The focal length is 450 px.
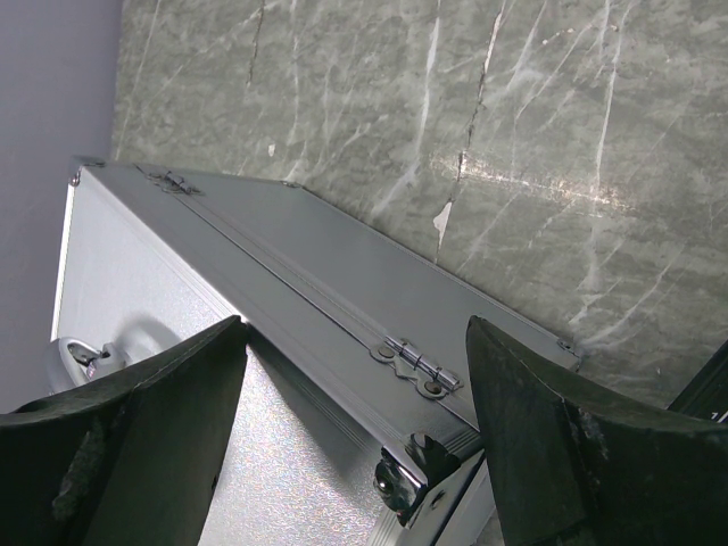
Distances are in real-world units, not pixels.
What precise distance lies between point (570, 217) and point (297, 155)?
0.217 metres

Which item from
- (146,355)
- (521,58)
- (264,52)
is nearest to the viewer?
(146,355)

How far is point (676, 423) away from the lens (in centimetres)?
6.4

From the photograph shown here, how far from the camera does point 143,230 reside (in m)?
0.193

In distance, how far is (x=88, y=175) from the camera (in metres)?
0.225

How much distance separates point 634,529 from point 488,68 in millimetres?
251

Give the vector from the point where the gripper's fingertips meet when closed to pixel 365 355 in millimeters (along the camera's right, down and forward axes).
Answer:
(3, 11, 6)

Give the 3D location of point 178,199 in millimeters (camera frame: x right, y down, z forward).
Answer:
(-99, -36, 227)

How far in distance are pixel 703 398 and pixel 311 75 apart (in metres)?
0.320

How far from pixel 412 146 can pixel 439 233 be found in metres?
0.061

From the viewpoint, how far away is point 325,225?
0.918ft

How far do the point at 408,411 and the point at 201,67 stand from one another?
427 millimetres

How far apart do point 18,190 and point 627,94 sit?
66.0cm

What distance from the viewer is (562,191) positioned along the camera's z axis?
236mm

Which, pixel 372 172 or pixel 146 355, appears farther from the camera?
pixel 372 172

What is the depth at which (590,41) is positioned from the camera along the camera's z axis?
22.3 cm

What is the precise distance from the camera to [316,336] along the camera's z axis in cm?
15.6

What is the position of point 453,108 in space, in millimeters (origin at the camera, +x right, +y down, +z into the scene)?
(49, -99, 272)

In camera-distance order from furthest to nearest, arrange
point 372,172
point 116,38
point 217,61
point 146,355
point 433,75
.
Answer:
point 116,38
point 217,61
point 372,172
point 433,75
point 146,355

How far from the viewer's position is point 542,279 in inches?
9.67

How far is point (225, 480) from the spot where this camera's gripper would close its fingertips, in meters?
0.078

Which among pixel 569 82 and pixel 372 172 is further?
pixel 372 172

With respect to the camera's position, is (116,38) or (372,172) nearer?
(372,172)

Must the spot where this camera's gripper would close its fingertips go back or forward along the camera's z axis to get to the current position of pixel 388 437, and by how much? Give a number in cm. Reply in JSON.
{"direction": "back", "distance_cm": 2.7}

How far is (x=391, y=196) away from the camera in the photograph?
1.001ft

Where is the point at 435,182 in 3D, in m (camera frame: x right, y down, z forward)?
(0.040, -0.056, 0.284)

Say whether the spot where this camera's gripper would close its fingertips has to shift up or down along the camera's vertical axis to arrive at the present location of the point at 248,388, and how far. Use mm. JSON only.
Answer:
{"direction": "down", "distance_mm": 22}
